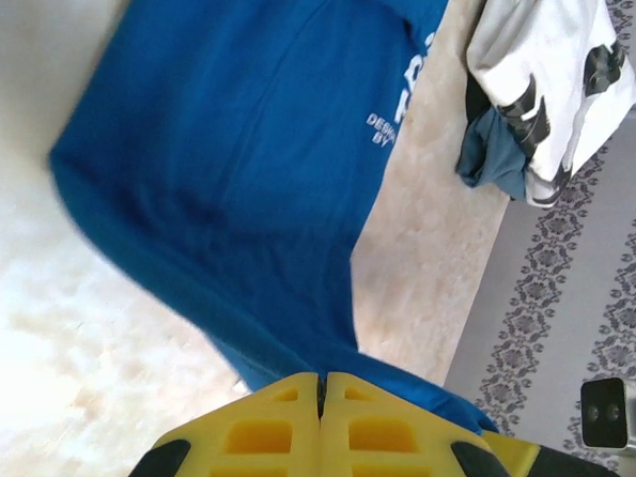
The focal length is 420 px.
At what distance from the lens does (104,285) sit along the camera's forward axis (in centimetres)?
20.0

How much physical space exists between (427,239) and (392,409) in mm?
418

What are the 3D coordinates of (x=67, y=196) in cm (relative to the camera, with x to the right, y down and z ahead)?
(-10.2, -1.7, 17.0)

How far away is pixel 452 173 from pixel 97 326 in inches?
16.07

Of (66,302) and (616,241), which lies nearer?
(66,302)

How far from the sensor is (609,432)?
0.810ft

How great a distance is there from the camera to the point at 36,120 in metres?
0.163

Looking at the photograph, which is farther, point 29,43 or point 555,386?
point 555,386

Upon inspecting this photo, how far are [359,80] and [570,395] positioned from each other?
23.28 inches

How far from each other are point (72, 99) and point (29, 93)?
0.60 inches

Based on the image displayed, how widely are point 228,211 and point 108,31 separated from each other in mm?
104

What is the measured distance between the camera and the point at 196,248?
228mm

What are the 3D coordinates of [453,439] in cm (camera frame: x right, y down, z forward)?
(2.1, 3.1, 6.5)

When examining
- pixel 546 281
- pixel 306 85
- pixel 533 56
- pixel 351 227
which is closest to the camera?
pixel 306 85

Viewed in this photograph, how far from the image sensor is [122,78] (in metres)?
0.179

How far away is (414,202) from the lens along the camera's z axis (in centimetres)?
43.1

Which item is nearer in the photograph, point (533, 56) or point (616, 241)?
point (533, 56)

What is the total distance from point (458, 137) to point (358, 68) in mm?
224

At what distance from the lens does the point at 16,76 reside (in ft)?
0.509

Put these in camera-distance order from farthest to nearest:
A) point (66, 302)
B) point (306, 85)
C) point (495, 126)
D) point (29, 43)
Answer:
point (495, 126) > point (306, 85) > point (66, 302) > point (29, 43)

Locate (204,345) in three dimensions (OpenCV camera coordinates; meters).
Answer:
(-0.070, 0.066, 0.257)

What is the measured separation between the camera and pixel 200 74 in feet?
0.669

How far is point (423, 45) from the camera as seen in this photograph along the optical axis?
33.8 centimetres
